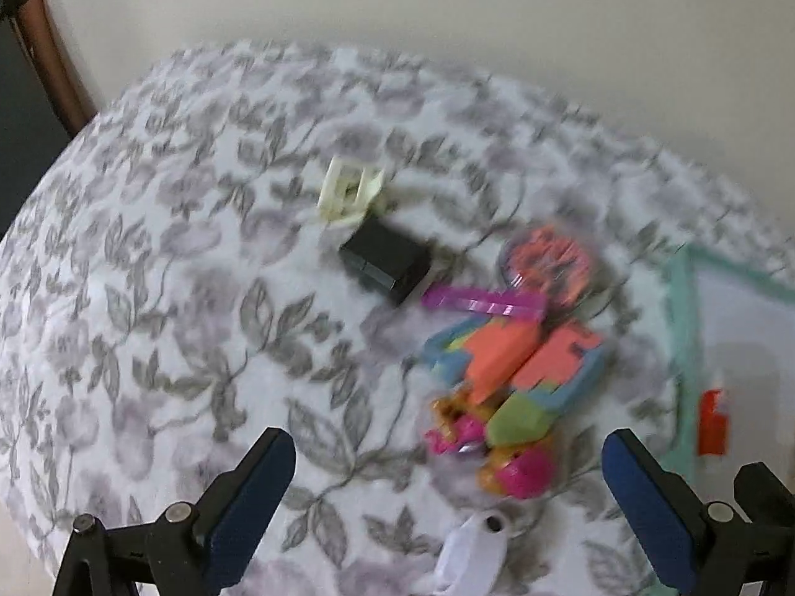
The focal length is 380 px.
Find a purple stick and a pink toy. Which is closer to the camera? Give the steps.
Purple stick: pixel (482, 301), depth: about 23.9 cm
Pink toy: pixel (523, 472), depth: about 18.9 cm
Depths: 18.9 < 23.9
Answer: pink toy
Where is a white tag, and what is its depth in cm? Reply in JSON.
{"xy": [469, 556], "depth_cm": 16.1}
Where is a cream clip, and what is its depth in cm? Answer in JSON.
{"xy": [348, 190], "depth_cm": 26.6}
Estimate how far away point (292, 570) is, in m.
0.185
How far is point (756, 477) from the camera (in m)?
0.097
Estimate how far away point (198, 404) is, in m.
0.218
